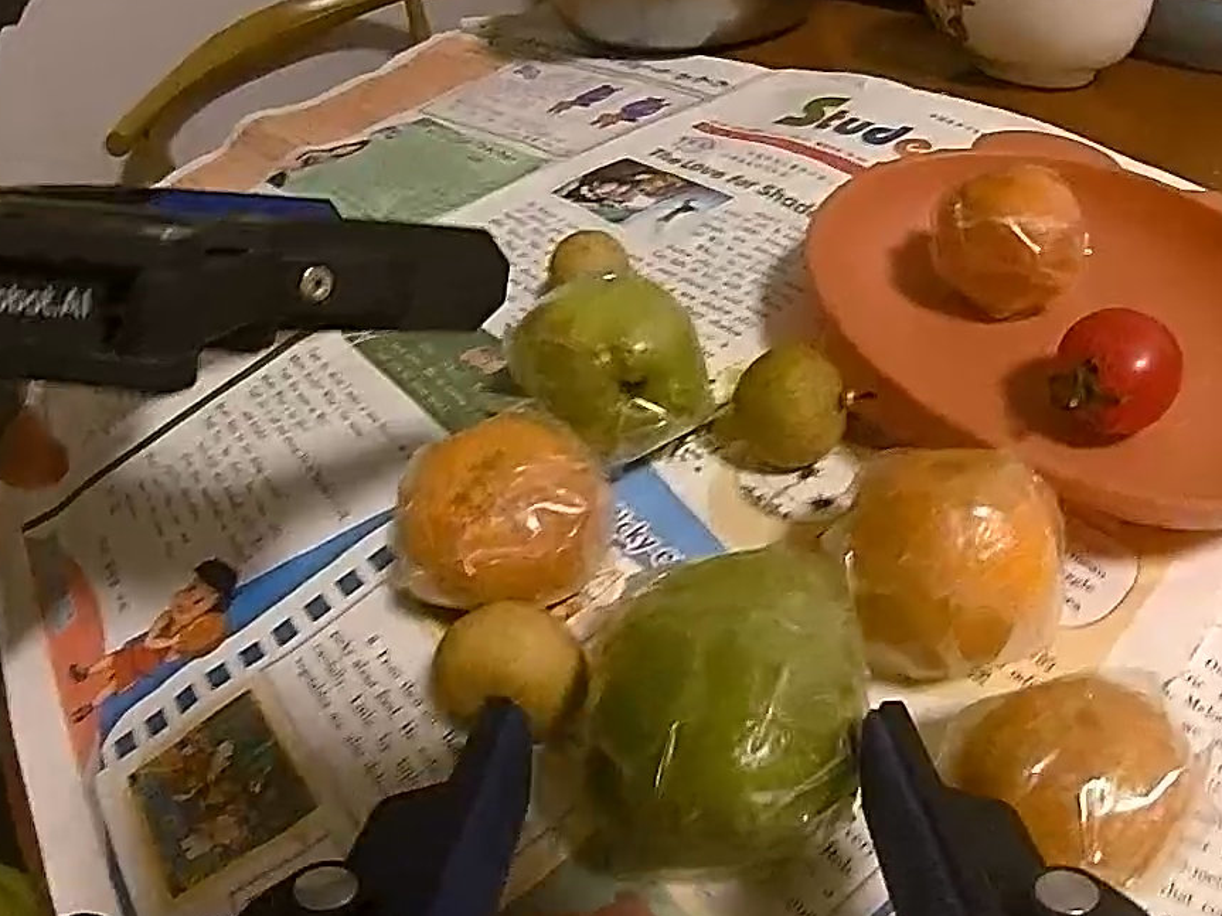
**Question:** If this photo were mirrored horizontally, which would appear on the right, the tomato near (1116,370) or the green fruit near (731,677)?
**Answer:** the green fruit

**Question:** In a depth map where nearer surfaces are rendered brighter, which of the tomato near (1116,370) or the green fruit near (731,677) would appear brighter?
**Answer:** the green fruit

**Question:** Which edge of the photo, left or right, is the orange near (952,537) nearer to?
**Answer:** right

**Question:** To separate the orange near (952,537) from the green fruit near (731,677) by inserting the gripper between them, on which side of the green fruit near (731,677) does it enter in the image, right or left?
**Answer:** right

